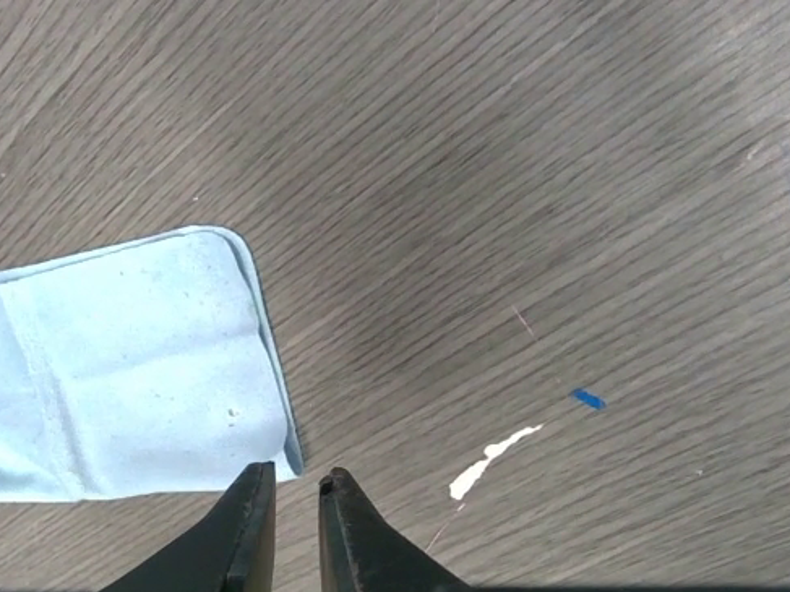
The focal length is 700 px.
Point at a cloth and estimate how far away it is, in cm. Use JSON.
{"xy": [93, 357], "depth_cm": 19.4}
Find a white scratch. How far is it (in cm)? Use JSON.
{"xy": [493, 450], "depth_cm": 16.8}
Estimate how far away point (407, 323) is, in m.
0.163
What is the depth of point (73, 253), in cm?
18.5
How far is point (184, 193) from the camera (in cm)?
16.9
